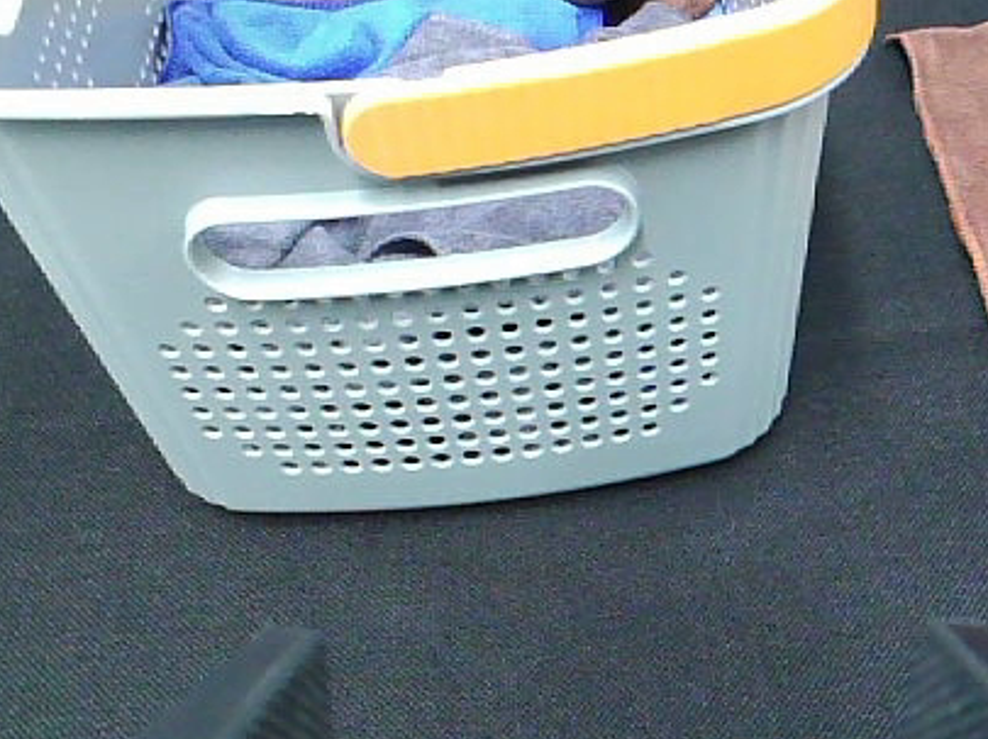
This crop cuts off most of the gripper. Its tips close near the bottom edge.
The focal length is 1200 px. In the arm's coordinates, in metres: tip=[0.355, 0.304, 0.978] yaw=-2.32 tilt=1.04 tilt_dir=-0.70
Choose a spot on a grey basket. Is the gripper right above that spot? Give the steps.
Grey basket: at (494, 354)
Spot straight below the gripper: below the image
Offset right in the image ≈ -0.044 m
Offset up in the image ≈ 0.190 m
Image right, in the arm's axes = (cos(yaw), sin(yaw)) = (cos(-2.32), sin(-2.32)) = (-0.681, -0.732)
Image up, in the arm's axes = (-sin(yaw), cos(yaw)) = (0.732, -0.681)
Move = offset right × image right + offset up × image up = -0.044 × (-0.681, -0.732) + 0.190 × (0.732, -0.681) = (0.169, -0.097) m
New position = tip + move = (0.355, 0.304) + (0.169, -0.097) = (0.524, 0.207) m
Distance to move = √(0.169² + (-0.097)²) = 0.195 m
Lined up (within 0.02 m)? 0.195 ≥ 0.02, so no
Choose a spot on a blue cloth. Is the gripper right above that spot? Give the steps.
Blue cloth: at (359, 35)
Spot straight below the gripper: below the image
Offset right in the image ≈ -0.107 m
Offset up in the image ≈ 0.359 m
Image right, in the arm's axes = (cos(yaw), sin(yaw)) = (cos(-2.32), sin(-2.32)) = (-0.681, -0.732)
Image up, in the arm's axes = (-sin(yaw), cos(yaw)) = (0.732, -0.681)
Move = offset right × image right + offset up × image up = -0.107 × (-0.681, -0.732) + 0.359 × (0.732, -0.681) = (0.336, -0.166) m
New position = tip + move = (0.355, 0.304) + (0.336, -0.166) = (0.691, 0.138) m
Distance to move = √(0.336² + (-0.166)²) = 0.375 m
Lined up (within 0.02 m)? 0.375 ≥ 0.02, so no
